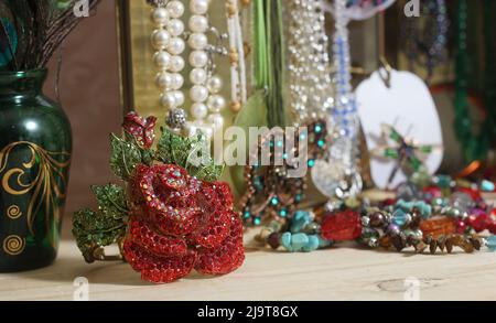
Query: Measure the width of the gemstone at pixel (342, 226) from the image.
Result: About 1.8 centimeters across.
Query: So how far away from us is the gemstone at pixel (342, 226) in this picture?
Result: About 54.0 centimeters.
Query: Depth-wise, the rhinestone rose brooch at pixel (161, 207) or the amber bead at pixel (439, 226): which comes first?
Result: I'd say the rhinestone rose brooch.
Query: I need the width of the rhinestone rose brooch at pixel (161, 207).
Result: About 7.0 centimeters across.
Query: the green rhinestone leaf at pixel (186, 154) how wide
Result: The green rhinestone leaf at pixel (186, 154): about 1.6 centimeters.
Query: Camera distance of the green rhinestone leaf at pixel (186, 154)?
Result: Around 49.5 centimeters.
